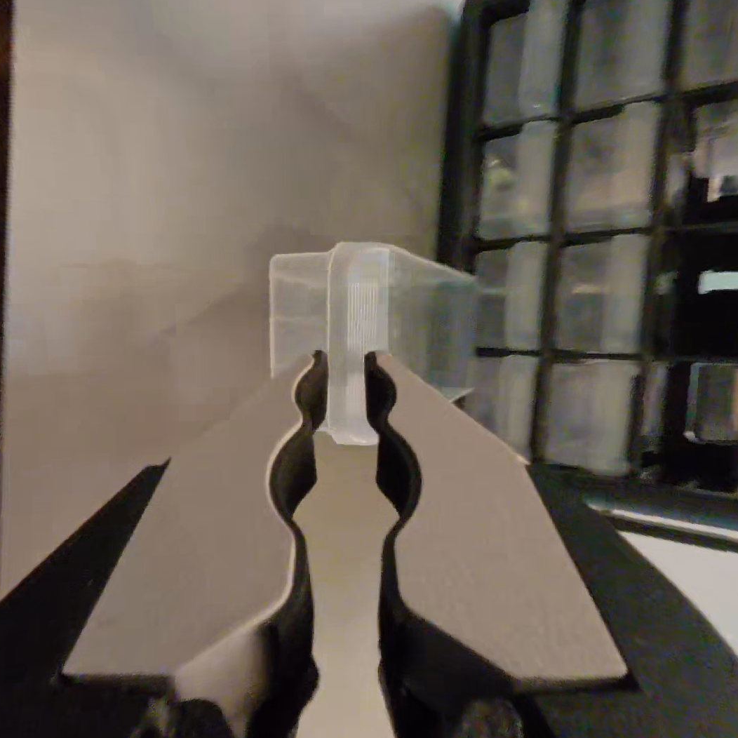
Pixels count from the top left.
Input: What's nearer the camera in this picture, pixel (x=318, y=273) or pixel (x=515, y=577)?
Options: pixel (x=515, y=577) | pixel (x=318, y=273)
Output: pixel (x=515, y=577)
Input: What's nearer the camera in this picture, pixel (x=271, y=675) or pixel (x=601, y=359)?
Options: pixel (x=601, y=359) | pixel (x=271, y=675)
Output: pixel (x=271, y=675)
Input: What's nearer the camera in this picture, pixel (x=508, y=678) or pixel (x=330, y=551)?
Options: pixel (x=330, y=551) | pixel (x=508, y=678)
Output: pixel (x=508, y=678)
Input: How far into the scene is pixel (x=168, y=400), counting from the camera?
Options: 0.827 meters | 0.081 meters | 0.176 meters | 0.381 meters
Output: 0.176 meters
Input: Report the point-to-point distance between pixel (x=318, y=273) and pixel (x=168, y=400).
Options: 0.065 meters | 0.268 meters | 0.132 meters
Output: 0.065 meters
